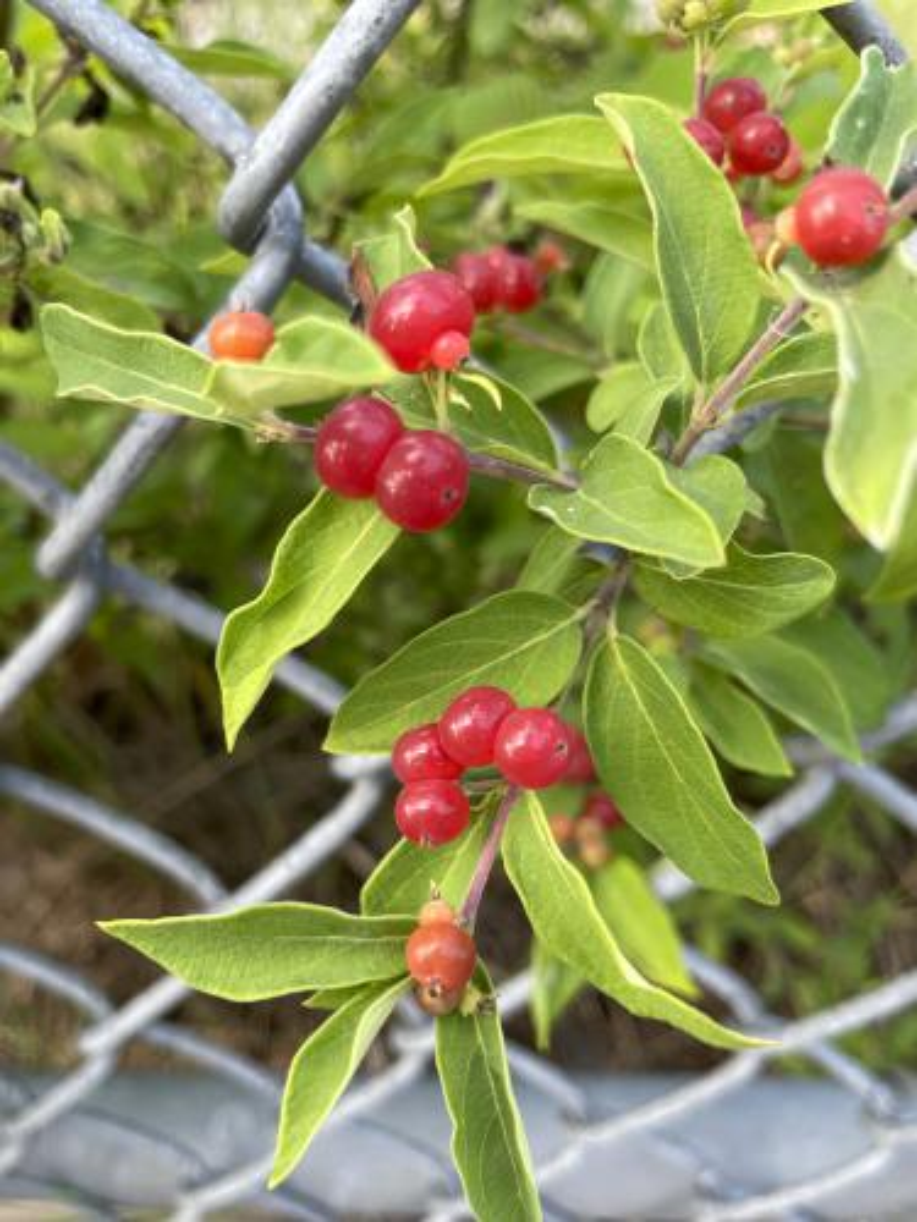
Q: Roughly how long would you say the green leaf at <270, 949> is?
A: 2.3 centimetres
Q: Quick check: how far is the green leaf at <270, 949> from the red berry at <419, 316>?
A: 5.0 centimetres
